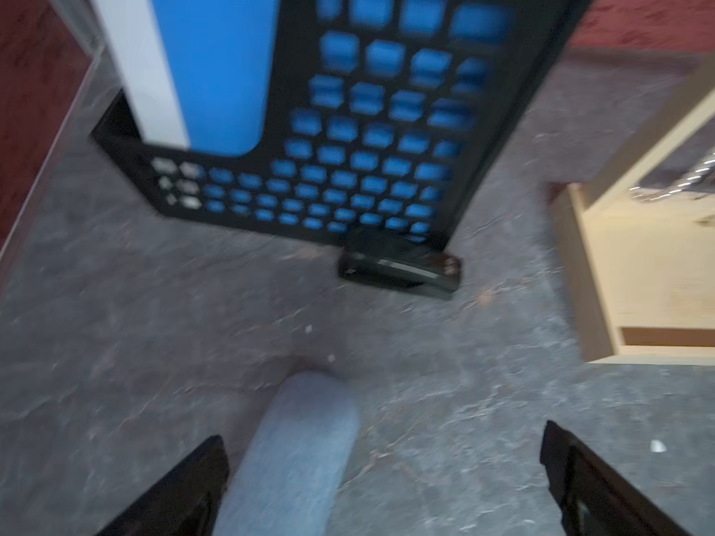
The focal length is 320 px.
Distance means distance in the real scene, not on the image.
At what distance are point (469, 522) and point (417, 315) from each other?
0.14 meters

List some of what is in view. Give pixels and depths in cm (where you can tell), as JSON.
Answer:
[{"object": "oblong pale blue case", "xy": [290, 469], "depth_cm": 20.1}, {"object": "beaded chain", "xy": [711, 162]}, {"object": "black mesh file rack", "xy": [380, 168]}]

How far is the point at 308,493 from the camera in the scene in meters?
0.20

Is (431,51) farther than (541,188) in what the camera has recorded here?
No

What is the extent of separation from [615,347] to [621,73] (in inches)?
15.59

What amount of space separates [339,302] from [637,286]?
0.917ft

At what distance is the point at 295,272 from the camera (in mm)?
290

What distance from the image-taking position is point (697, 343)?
10.35 inches

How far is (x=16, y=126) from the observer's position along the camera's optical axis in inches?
14.28

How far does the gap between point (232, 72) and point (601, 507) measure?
24.7 cm

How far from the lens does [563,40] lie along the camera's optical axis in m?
0.12

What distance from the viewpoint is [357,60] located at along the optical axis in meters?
0.15

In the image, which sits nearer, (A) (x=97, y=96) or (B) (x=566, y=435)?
(B) (x=566, y=435)

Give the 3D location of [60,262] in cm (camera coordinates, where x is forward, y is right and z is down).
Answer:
(29.1, -24.0, -0.4)

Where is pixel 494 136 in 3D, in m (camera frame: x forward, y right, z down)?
(0.167, 0.074, -0.066)

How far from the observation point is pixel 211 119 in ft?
0.77

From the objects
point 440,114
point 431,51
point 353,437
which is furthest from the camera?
point 353,437

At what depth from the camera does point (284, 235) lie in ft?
0.98
